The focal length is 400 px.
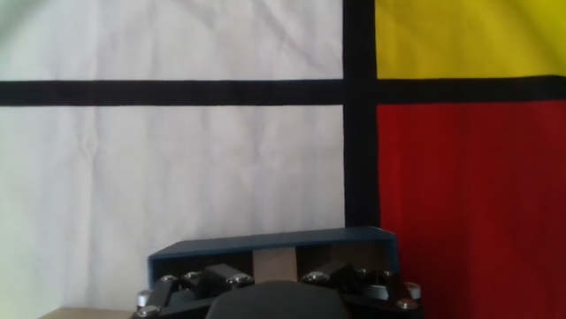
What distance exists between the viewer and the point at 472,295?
11.94 inches

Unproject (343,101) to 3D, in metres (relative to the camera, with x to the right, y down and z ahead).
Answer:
(0.046, -0.043, 0.316)

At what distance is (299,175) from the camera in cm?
31.0

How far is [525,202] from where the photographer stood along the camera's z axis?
31.1 cm

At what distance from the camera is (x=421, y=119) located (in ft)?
1.037

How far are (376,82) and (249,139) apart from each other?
11.0 centimetres

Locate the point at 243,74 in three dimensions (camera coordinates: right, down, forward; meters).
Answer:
(-0.033, -0.064, 0.317)

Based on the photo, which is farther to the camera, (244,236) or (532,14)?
(532,14)

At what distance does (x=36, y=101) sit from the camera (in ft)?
1.019

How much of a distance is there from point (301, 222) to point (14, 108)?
238mm

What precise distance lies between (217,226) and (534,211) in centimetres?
24.5

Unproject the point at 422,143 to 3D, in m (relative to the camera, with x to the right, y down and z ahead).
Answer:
(0.107, -0.009, 0.314)

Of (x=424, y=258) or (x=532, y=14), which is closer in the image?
(x=424, y=258)

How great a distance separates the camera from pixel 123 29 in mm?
318

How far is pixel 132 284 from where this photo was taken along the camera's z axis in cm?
29.9

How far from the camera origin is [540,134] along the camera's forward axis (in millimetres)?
317

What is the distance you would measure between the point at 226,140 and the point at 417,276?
0.179 meters

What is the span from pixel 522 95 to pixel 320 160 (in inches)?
6.67

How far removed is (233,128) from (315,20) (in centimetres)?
10.9

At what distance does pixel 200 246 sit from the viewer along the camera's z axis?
22.7cm
